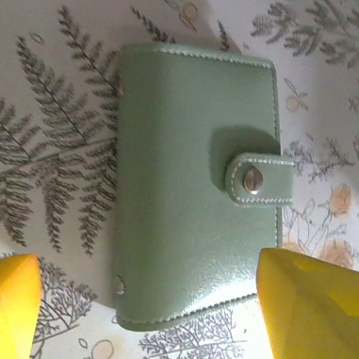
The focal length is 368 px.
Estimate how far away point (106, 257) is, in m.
0.14
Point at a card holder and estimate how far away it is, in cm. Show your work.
Location: (191, 191)
Opposite edges: (196, 48), (196, 316)
Span in the image = 316 - 48 = 268 px
Physical span ~ 10.4 cm
Depth = focal length * physical span / span in the image = 368 * 10.4 / 268 = 14.3 cm
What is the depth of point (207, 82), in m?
0.14
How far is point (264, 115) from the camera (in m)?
0.16
